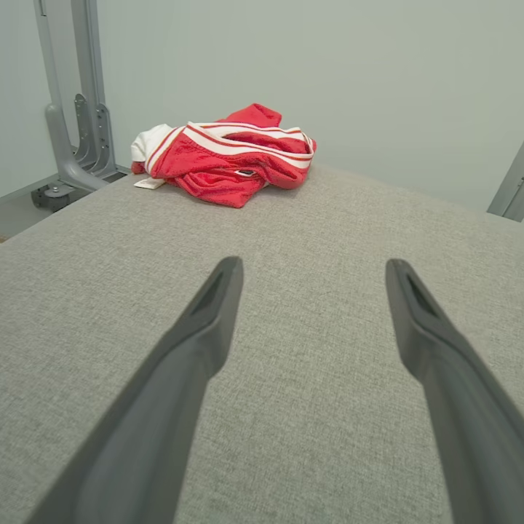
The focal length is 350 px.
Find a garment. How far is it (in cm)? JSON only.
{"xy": [220, 159], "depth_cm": 36.8}
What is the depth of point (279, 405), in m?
0.197
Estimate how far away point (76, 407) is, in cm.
18.2
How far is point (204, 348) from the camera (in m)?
0.077
